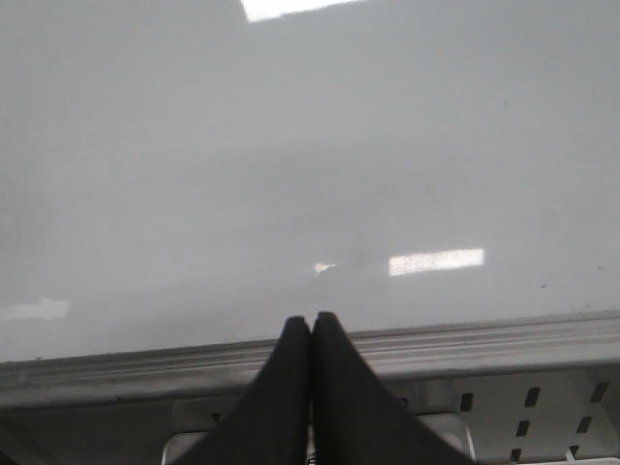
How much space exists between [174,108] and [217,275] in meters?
0.072

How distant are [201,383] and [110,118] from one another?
117 mm

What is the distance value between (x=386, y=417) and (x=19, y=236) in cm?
19.3

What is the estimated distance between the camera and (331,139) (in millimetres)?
193

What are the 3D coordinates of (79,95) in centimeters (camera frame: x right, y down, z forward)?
(-10.0, -5.4, 20.4)

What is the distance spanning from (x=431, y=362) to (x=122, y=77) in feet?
0.566

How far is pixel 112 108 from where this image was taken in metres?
0.203

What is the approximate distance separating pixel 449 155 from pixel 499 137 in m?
0.020

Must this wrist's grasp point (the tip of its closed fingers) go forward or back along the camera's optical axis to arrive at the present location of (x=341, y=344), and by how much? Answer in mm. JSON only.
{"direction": "back", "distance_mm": 21}

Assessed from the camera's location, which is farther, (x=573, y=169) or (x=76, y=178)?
(x=76, y=178)

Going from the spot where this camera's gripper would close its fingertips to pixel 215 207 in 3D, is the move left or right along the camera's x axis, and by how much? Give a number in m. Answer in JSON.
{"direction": "left", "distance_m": 0.042}

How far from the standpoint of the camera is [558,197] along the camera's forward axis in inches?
7.21

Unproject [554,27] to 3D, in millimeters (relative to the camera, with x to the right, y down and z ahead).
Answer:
(92, -74, 183)

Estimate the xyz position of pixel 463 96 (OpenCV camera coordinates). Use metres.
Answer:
(0.059, -0.049, 0.187)

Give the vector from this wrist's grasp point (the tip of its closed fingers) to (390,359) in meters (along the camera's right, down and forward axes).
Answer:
(0.030, 0.022, 0.070)

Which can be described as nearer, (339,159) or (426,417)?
(339,159)

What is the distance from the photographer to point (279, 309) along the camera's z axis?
19.5 centimetres

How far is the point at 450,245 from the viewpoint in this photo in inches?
7.38

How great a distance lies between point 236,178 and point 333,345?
0.380 ft

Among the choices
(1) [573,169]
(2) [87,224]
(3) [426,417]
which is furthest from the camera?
(3) [426,417]

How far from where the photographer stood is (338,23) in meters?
0.193

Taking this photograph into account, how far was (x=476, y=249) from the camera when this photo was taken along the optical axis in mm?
186

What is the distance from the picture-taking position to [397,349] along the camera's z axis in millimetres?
188

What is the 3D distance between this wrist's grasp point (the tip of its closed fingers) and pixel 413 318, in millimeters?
82

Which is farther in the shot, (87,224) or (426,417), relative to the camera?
(426,417)

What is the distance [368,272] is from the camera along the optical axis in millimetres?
191

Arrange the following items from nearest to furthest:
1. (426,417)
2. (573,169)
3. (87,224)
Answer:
(573,169) < (87,224) < (426,417)
